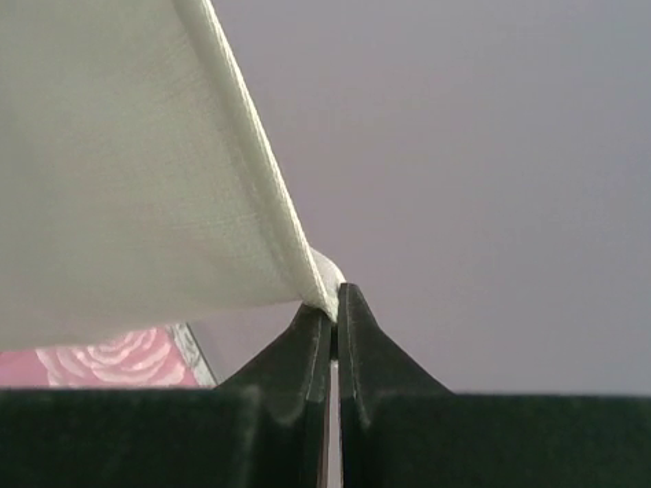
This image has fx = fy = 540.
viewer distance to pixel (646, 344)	17.1 in
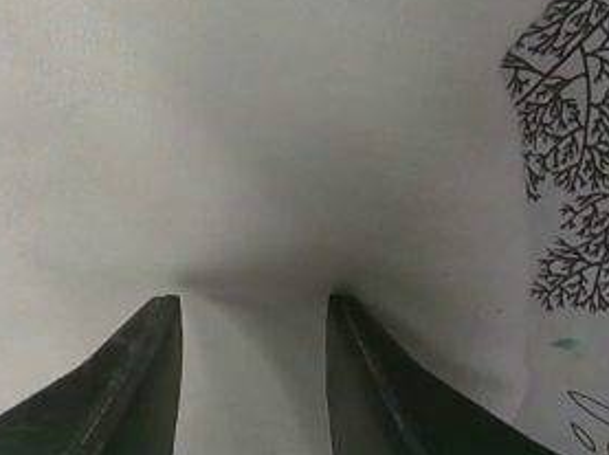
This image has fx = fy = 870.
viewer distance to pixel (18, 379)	7.8 in
